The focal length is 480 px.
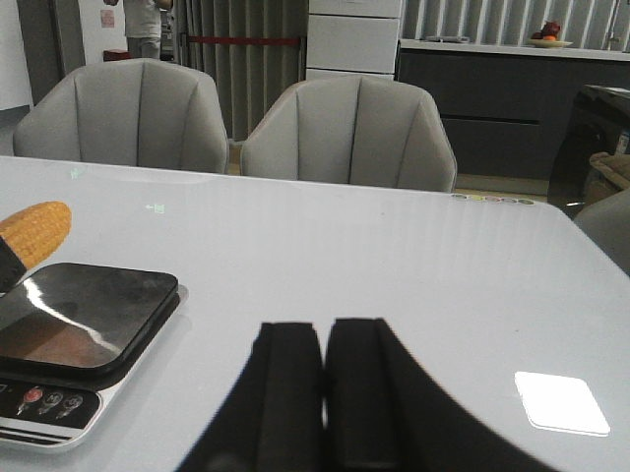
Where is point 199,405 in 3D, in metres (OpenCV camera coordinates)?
(-0.084, 0.134, 0.361)

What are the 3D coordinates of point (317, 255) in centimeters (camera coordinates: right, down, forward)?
(0.7, 3.8, 60.8)

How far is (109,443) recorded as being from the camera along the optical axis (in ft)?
1.067

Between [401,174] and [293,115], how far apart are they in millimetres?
287

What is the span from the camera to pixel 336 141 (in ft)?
3.811

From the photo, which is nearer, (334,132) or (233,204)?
(233,204)

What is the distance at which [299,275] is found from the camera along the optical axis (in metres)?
0.557

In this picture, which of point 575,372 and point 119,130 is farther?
point 119,130

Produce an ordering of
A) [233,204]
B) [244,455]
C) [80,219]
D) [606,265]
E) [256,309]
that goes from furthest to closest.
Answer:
[233,204] > [80,219] > [606,265] > [256,309] > [244,455]

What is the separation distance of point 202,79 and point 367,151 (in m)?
0.437

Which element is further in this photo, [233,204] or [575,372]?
[233,204]

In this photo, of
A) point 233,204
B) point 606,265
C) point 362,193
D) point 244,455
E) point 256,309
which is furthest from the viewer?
point 362,193

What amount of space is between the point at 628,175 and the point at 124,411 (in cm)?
153.3

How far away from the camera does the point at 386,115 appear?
1123mm

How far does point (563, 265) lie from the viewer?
614 mm

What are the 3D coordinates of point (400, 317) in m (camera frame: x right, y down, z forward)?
(0.088, 0.093, 0.487)

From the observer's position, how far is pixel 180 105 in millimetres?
1160

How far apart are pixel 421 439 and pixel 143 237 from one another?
0.606 m

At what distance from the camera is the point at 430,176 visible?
1.037 m

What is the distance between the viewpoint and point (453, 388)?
0.395 meters

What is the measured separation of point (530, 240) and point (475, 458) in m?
0.673

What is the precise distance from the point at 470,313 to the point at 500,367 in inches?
3.34

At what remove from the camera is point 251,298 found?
1.660ft
